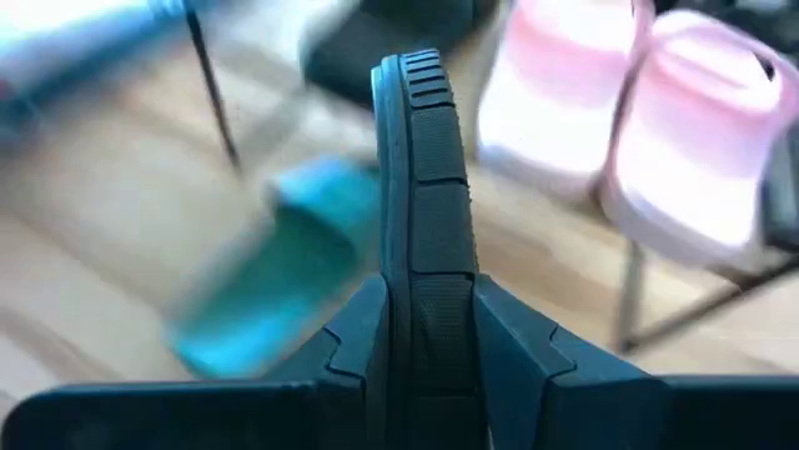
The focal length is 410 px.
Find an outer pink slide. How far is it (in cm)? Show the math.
Pixel: (708, 113)
Edge pixels: (621, 115), (766, 162)
Apparent size = √((766 − 621)² + (162 − 115)²) = 152 px
Real size ≈ 9.1 cm
Distance = focal length × real size / apparent size = 410 × 9.1 / 152 = 24.5 cm
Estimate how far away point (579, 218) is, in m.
0.423
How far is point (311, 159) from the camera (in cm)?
43.0
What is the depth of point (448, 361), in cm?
8.9
